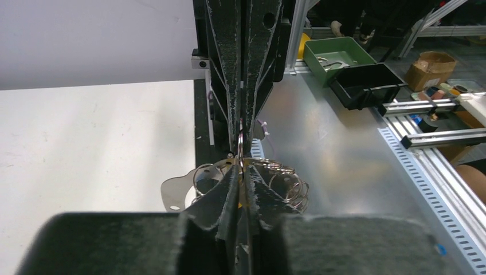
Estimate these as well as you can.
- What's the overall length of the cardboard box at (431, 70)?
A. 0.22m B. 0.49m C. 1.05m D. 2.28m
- B
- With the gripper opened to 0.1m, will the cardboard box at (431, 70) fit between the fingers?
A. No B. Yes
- A
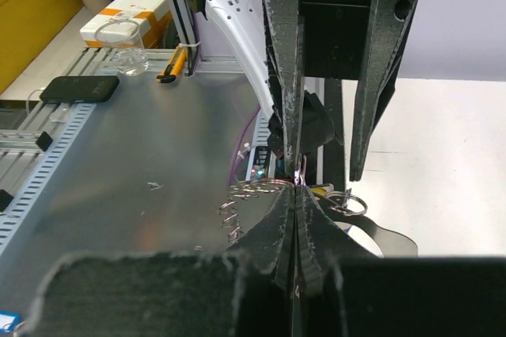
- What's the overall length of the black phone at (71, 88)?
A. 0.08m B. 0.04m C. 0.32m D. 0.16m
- D
